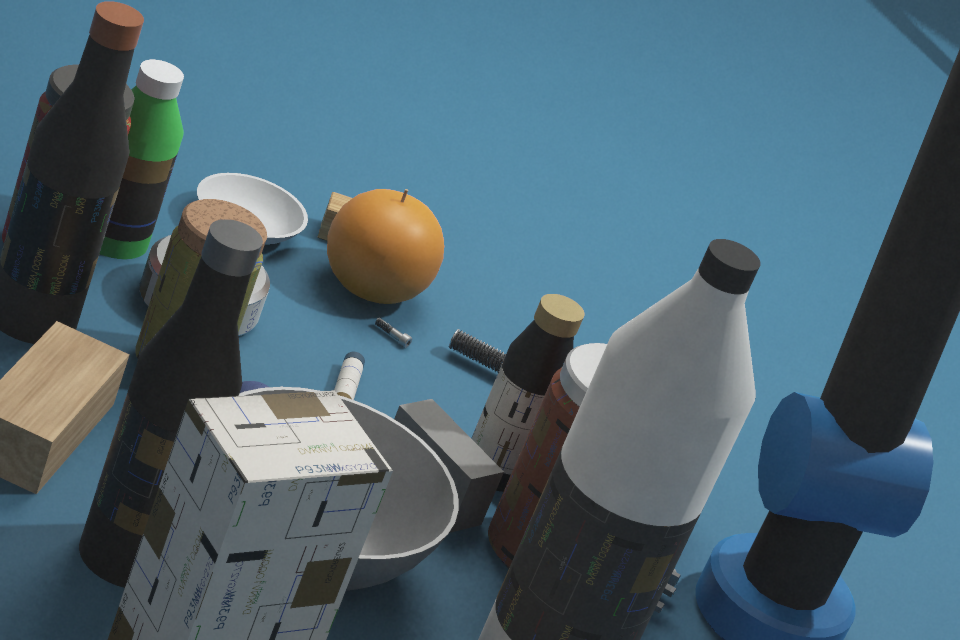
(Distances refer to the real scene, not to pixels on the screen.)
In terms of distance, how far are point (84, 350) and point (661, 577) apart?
1.296 feet

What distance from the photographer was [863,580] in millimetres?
1723

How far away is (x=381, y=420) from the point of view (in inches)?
62.32

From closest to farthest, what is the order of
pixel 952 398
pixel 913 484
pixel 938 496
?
pixel 913 484, pixel 938 496, pixel 952 398

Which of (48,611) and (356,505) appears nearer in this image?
(356,505)

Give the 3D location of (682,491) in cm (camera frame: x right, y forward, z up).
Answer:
(11.3, 140.0, -9.5)

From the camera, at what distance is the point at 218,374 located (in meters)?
1.391

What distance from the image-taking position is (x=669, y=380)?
4.484ft

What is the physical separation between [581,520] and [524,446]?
167 mm

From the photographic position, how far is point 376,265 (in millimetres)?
1764

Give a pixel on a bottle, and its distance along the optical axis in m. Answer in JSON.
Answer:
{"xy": [636, 463], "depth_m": 1.388}

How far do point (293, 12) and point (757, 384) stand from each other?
0.551m

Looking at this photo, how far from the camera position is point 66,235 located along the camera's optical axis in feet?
5.202

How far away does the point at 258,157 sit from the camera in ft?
6.332

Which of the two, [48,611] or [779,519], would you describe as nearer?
[48,611]

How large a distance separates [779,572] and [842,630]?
5.8 centimetres

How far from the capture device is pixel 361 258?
1766 millimetres

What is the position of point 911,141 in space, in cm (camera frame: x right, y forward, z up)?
(40.7, 237.3, 16.8)
